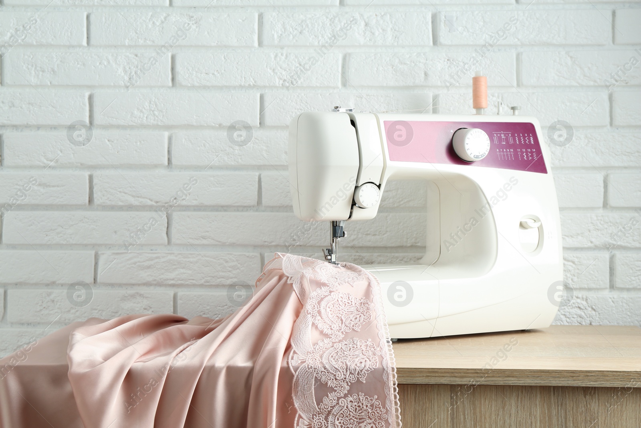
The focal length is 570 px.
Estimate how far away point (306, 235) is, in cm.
93.4
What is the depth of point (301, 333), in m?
0.642
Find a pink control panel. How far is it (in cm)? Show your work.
Location: (442, 151)
Edge pixels: (386, 136), (540, 149)
Size in the image = sqrt((540 - 386)^2 + (149 - 136)^2) = 155 px
Real size ≈ 20.3 cm
Depth = focal length * real size / size in the image = 570 * 20.3 / 155 = 74.7 cm
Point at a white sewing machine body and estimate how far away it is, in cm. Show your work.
Location: (461, 214)
Edge pixels: (298, 115), (556, 306)
Size in the image = sqrt((556 - 298)^2 + (306 - 115)^2) = 321 px
Real size ≈ 41.9 cm
Depth = focal length * real size / size in the image = 570 * 41.9 / 321 = 74.4 cm
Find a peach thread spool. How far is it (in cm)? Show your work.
Location: (479, 93)
Edge pixels: (479, 71), (480, 113)
Size in the image = sqrt((480 - 479)^2 + (113 - 71)^2) = 42 px
Real size ≈ 6.4 cm
Depth = focal length * real size / size in the image = 570 * 6.4 / 42 = 86.9 cm
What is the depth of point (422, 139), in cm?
73.8
